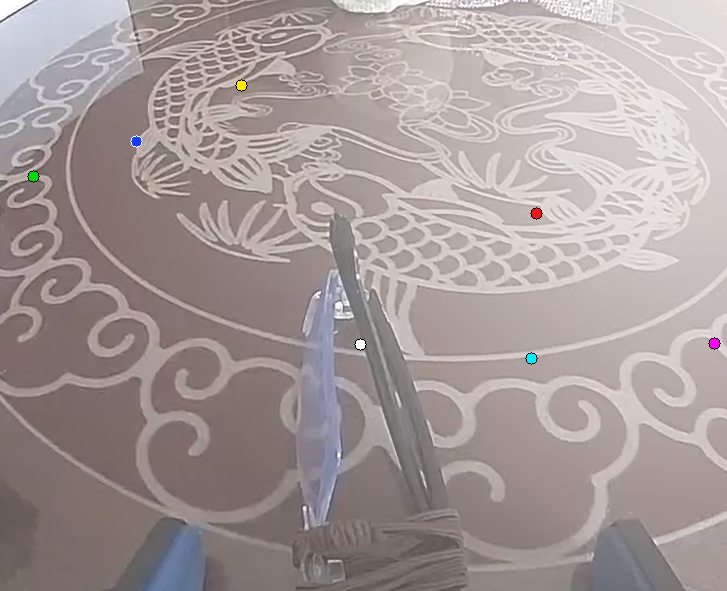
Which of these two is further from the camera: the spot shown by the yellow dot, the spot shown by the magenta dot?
the spot shown by the yellow dot

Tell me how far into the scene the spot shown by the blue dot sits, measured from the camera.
228 mm

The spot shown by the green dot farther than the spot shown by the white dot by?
61 mm

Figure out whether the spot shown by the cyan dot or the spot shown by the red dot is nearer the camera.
the spot shown by the cyan dot

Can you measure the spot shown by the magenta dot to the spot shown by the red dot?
65 mm

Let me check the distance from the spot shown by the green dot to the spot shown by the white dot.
148 mm

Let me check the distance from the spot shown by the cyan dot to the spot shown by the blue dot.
162 mm

